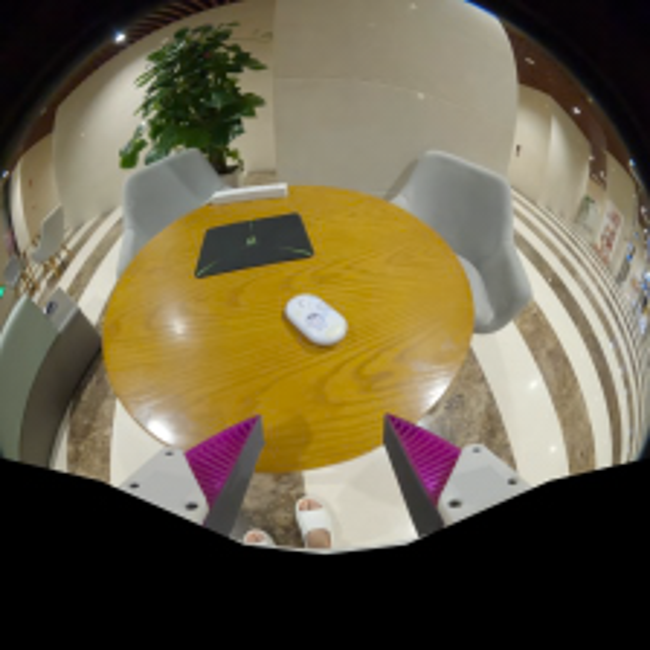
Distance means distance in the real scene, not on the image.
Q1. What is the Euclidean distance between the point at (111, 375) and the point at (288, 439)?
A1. It's about 325 millimetres.

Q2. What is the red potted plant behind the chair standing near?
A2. The plant is green, near a pale wall.

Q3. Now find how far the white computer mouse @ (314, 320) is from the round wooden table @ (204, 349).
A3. I get 174 millimetres.

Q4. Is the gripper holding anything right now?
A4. No, the gripper is open and not holding anything.

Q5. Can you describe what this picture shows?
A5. A gripper with two jaws faces a round wooden table with a dark flat item and a white rounded object on it, with grey chairs and a leafy plant behind.

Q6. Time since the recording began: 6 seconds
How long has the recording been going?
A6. The recording has been going for 6 seconds.

